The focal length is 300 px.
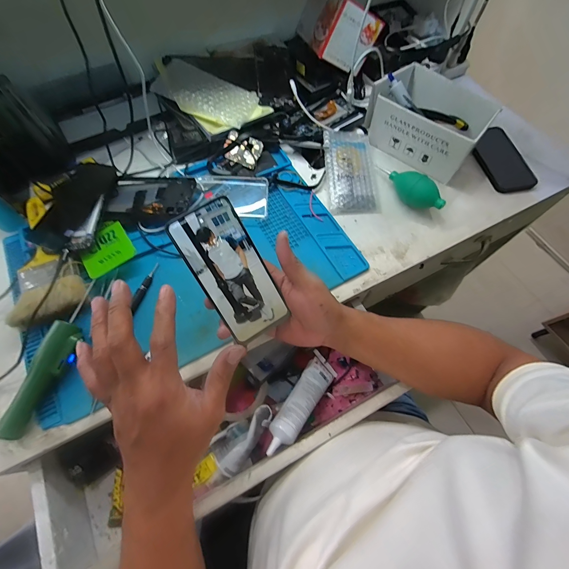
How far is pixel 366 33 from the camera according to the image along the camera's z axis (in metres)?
0.567

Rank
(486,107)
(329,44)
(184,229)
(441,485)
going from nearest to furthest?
(441,485)
(184,229)
(486,107)
(329,44)

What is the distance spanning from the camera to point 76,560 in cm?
35.4

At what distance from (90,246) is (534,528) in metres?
0.549

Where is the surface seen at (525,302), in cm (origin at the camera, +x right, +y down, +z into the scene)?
(102.4, 7.8, 126.6)

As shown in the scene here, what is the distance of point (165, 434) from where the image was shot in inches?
10.15

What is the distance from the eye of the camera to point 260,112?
21.91 inches

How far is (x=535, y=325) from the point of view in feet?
4.042

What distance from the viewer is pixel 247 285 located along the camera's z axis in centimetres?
34.2

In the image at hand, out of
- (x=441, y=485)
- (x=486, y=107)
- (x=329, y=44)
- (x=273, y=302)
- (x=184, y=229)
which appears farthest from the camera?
(x=329, y=44)

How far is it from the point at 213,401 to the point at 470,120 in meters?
0.612

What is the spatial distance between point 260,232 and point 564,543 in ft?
1.443

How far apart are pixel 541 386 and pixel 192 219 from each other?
38.6 centimetres

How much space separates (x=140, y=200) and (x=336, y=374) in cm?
42.6

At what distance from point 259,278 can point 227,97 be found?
0.393 m

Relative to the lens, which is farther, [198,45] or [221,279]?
[198,45]

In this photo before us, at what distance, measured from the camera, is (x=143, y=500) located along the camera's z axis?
26.5cm

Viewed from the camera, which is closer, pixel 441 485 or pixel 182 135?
pixel 441 485

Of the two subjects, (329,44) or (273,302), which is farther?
(329,44)

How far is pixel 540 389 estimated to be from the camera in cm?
28.7

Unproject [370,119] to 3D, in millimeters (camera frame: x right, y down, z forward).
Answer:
(163, -315, 569)

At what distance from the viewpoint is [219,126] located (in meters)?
0.525

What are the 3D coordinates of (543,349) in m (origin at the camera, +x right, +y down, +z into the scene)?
(1.020, 0.254, 1.173)
